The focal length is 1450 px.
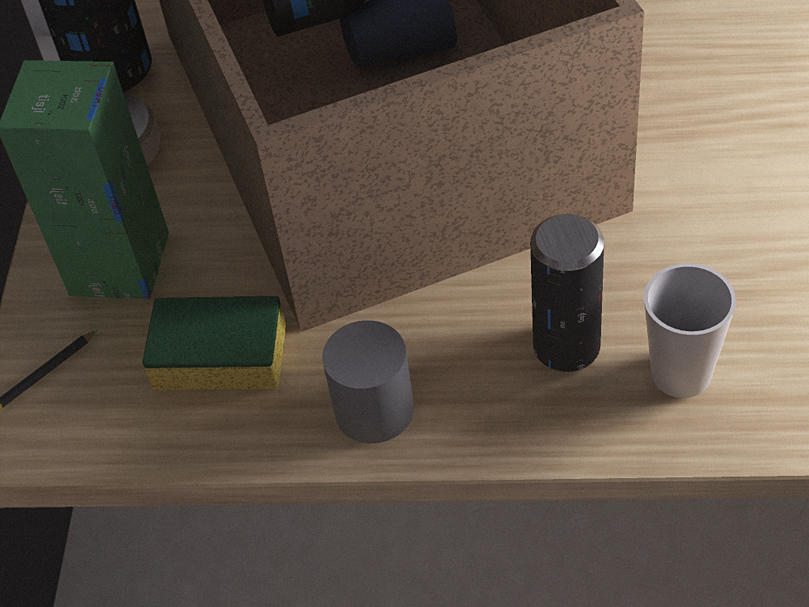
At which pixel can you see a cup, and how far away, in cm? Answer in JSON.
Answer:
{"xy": [686, 310], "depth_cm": 110.3}

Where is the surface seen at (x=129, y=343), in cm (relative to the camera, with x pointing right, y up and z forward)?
(-22.6, -3.3, 119.1)

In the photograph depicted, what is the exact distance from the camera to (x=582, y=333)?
1095mm

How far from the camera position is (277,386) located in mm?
1148

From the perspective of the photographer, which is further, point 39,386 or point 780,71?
point 780,71

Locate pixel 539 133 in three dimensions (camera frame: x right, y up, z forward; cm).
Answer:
(10.3, 13.0, 111.5)

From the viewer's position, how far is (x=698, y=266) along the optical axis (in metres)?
1.069

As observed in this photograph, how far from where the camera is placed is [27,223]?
1.284 metres

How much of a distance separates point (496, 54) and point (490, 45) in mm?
332

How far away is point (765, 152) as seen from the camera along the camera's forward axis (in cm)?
126.0

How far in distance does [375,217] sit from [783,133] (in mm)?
396

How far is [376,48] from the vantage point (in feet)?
4.326

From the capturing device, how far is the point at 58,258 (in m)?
1.188

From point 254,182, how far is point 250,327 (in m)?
0.116

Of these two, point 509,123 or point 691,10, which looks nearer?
point 509,123

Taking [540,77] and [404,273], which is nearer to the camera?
[540,77]

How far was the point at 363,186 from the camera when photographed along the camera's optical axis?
42.67 inches

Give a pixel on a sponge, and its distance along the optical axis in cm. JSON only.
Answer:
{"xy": [215, 343], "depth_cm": 113.6}

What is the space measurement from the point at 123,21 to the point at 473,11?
0.333 metres
